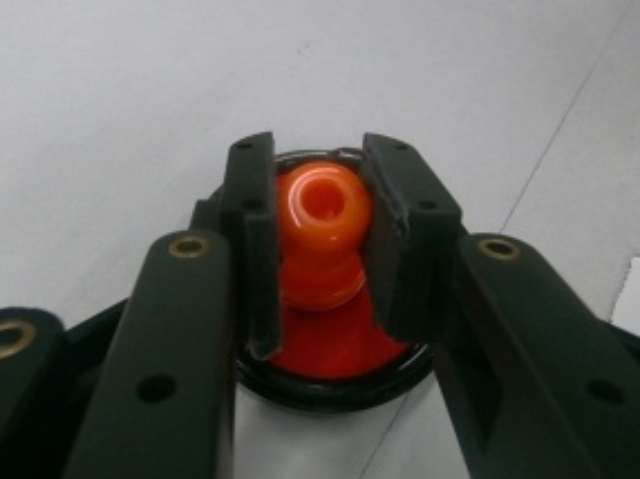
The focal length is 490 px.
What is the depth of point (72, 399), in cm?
6.0
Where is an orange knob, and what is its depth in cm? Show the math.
Location: (321, 191)
Edges: (324, 162), (324, 307)
Span in pixels = 307 - 162 = 145 px
Actual span: about 3.0 cm
Depth = focal length * actual span / span in pixels = 490 * 3.0 / 145 = 10.1 cm
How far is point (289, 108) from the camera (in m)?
0.16
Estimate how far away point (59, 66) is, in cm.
16.1
